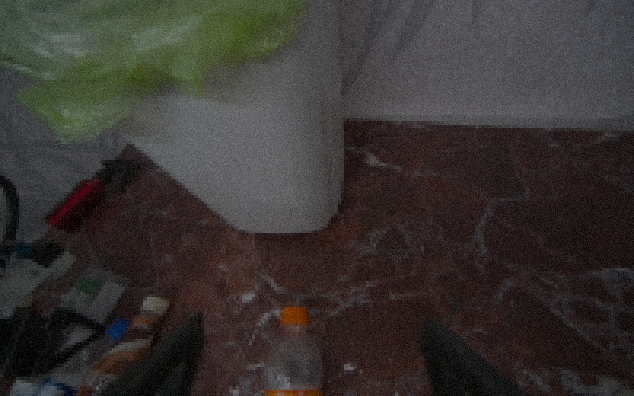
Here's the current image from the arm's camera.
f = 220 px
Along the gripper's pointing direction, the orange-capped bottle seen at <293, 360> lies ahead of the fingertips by 69 millimeters.
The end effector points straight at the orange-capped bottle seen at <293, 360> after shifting 13 millimeters to the left and 146 millimeters down.
